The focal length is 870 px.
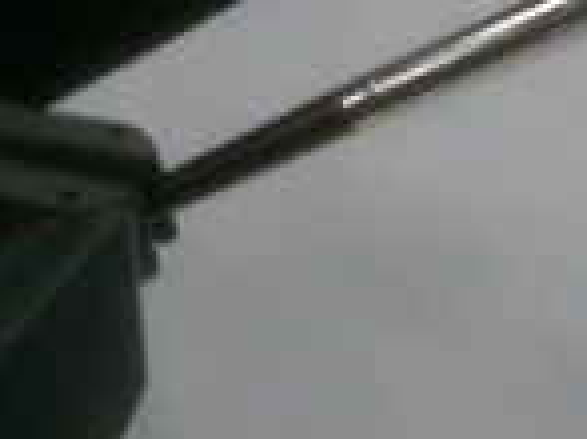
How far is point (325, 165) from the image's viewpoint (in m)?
0.355

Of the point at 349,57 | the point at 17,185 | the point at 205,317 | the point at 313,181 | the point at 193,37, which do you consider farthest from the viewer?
the point at 193,37

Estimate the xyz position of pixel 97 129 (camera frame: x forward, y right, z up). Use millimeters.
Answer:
(173, -37, 18)

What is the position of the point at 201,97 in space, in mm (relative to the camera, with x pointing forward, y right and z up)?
(427, -43, 59)

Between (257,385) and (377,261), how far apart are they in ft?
0.196

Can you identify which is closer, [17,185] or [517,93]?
[17,185]

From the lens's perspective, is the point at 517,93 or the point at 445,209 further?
the point at 517,93

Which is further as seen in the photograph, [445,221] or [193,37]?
[193,37]

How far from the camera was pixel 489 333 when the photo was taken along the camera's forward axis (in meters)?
0.266

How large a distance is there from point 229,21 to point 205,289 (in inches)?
7.66

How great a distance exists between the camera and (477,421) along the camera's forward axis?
24.7 cm

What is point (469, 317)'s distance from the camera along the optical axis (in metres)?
0.274

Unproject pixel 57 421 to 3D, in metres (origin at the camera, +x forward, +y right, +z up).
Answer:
(0.080, -0.021, -0.018)

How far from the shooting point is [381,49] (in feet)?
1.311

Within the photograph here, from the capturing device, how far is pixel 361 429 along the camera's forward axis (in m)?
0.260

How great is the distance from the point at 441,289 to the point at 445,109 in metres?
0.095

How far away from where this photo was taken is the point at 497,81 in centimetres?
35.0

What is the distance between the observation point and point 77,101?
469 millimetres

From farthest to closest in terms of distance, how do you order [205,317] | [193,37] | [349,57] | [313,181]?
[193,37]
[349,57]
[313,181]
[205,317]

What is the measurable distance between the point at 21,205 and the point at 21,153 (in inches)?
0.75

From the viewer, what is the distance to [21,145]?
0.174m

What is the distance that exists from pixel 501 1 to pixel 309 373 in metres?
0.206

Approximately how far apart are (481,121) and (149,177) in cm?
20.1
